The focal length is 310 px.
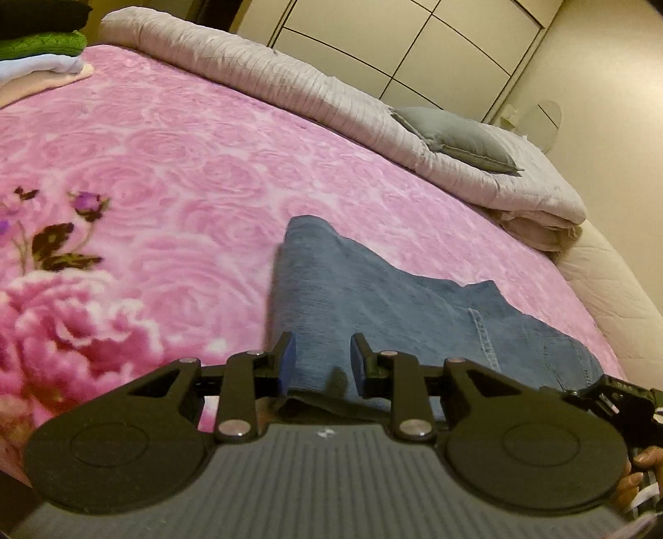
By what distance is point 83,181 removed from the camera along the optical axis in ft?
0.752

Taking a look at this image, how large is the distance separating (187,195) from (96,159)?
12.7cm

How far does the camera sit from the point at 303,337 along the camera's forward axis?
6.98 inches

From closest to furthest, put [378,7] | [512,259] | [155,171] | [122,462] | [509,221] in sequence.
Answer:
[122,462]
[155,171]
[512,259]
[509,221]
[378,7]

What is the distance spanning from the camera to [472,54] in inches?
66.97

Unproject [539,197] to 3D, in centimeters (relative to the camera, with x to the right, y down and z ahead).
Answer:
(76.8, -25.2, 90.5)

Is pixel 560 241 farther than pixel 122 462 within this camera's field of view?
Yes

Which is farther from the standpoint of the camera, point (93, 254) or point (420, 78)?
point (420, 78)

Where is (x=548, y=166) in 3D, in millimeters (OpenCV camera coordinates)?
(984, -448, 1062)

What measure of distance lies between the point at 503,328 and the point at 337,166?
42.5 centimetres

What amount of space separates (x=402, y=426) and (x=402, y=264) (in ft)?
1.246

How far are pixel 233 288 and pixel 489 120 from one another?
2.478 m

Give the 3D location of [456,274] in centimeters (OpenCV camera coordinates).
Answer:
(22.5, 1.3, 50.4)

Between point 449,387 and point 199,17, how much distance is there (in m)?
3.158

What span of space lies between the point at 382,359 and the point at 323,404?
6.5cm

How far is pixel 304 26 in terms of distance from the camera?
5.106ft

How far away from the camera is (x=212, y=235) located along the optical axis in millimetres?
272

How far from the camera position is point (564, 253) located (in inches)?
42.17

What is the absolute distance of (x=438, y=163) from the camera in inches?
33.16

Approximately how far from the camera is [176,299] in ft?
0.658

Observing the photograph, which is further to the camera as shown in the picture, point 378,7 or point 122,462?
point 378,7

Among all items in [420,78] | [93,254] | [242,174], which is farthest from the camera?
[420,78]

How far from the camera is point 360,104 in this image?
786 mm
